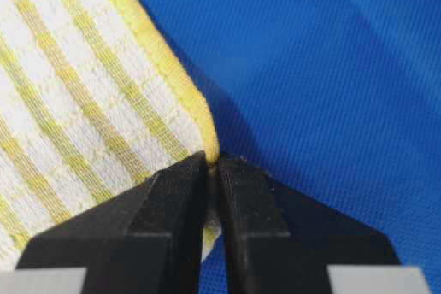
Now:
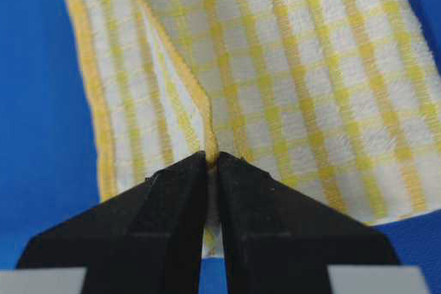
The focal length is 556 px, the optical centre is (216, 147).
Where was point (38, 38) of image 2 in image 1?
out of view
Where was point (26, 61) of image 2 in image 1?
out of view
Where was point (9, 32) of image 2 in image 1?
out of view
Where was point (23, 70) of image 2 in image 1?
out of view
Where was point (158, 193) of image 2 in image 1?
on the gripper
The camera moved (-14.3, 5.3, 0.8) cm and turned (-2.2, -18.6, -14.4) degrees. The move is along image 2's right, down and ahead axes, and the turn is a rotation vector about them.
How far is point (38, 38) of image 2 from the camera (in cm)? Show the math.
Same point in image 1: out of view, so can't triangulate
Depth ≈ 26.0 cm
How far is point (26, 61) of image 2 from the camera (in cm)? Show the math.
Same point in image 1: out of view, so can't triangulate
Depth ≈ 26.2 cm
